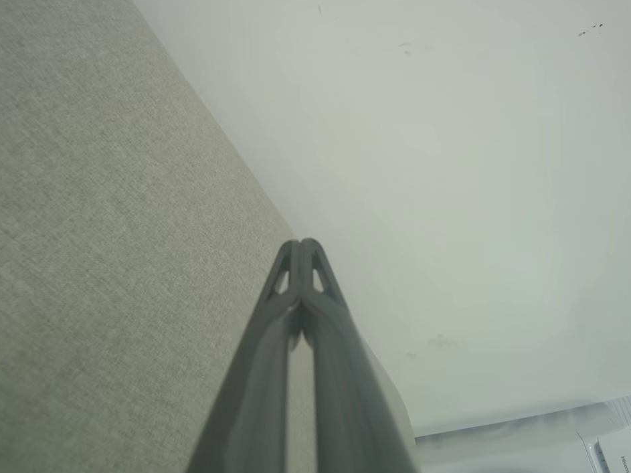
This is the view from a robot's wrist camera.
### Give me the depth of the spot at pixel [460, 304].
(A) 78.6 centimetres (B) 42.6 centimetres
A

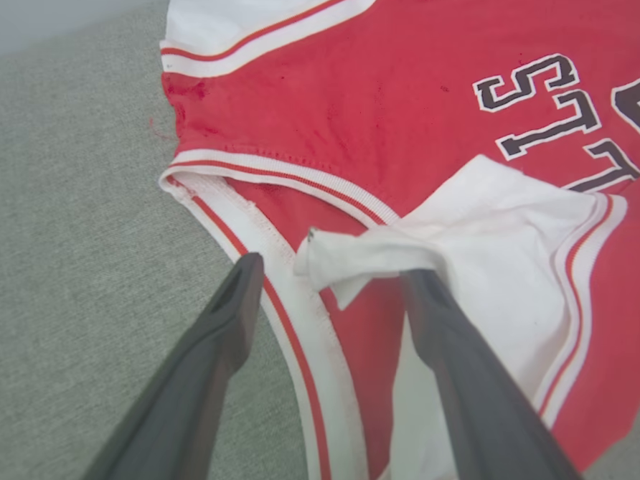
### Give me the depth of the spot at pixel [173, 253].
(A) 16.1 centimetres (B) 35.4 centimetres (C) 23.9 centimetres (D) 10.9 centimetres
A

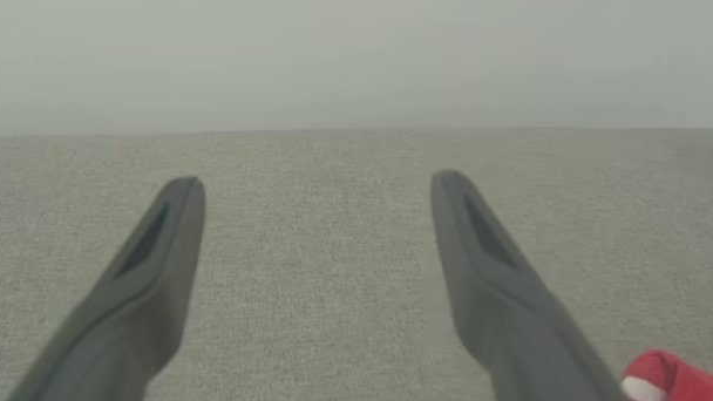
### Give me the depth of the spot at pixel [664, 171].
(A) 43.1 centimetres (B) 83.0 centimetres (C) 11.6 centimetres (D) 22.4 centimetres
A

